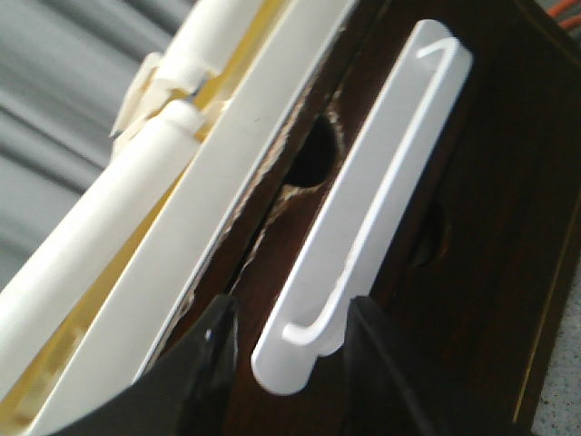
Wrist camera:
(1) Tell me how far into the scene the white bar at column 381, row 173 sits, measured from the camera. Use m.
Solution: 0.211 metres
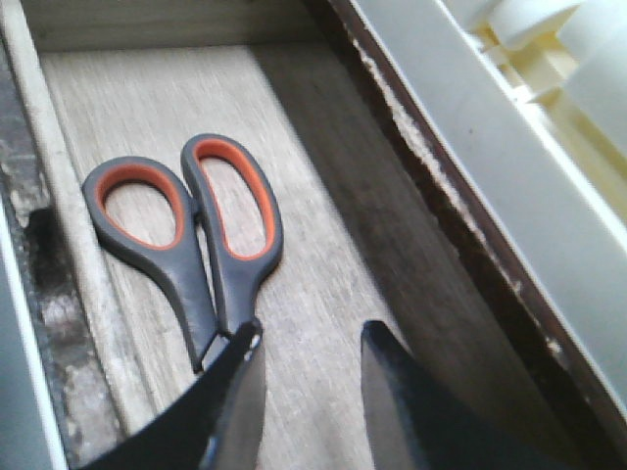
(2) Tell me how far into the scene the light wooden drawer floor at column 323, row 293 sits, measured from the camera. Use m.
Solution: 0.210 metres
